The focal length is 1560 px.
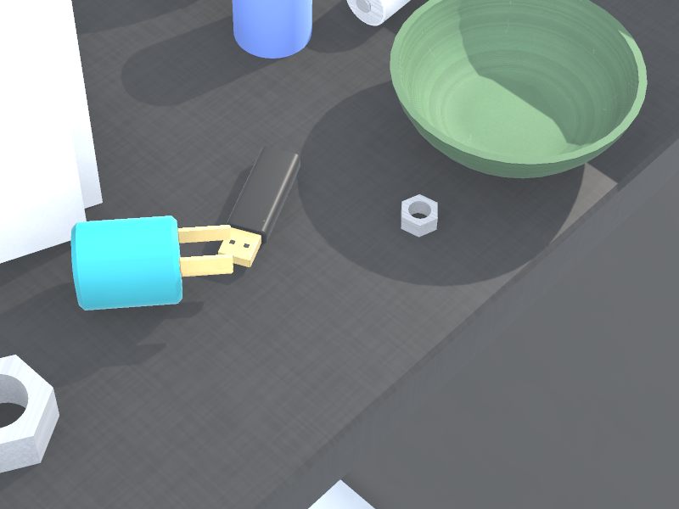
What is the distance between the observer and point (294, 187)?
1.884ft

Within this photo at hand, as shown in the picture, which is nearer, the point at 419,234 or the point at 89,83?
the point at 419,234

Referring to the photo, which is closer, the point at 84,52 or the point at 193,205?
the point at 193,205

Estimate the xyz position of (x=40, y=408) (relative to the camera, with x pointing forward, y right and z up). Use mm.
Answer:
(493, -95, -49)

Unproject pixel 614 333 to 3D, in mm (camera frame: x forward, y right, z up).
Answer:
(1066, 189, -54)

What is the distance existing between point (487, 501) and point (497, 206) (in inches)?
32.31

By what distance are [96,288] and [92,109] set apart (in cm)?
10.3

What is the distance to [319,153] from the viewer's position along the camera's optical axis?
0.585m

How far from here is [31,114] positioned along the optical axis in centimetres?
49.9

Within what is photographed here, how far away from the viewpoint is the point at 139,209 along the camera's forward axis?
56.6 centimetres

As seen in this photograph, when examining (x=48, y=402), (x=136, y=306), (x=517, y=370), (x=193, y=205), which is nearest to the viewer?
(x=48, y=402)

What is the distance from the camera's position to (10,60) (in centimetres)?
47.8

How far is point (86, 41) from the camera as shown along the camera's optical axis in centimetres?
61.9

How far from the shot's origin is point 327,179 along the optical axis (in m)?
0.577

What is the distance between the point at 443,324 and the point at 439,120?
0.296ft

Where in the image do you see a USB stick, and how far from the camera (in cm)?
(260, 204), 55.8 cm

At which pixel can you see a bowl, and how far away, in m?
(518, 82), 0.604 m

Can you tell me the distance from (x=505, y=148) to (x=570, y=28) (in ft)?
0.188

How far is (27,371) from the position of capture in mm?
502
